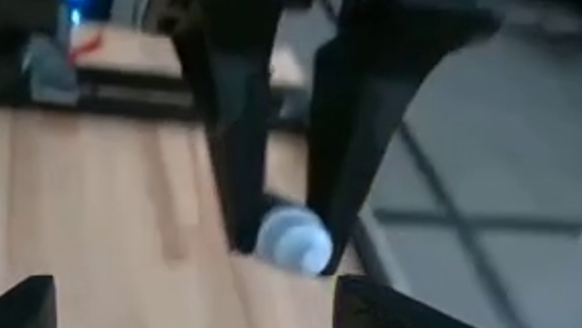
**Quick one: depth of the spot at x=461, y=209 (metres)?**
2.408

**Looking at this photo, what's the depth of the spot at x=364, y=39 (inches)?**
7.6

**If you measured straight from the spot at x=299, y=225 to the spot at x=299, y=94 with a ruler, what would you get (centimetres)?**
69.0

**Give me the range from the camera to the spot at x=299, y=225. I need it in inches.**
7.1

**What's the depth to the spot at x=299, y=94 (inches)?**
34.0

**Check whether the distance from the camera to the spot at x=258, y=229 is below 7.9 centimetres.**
Nope

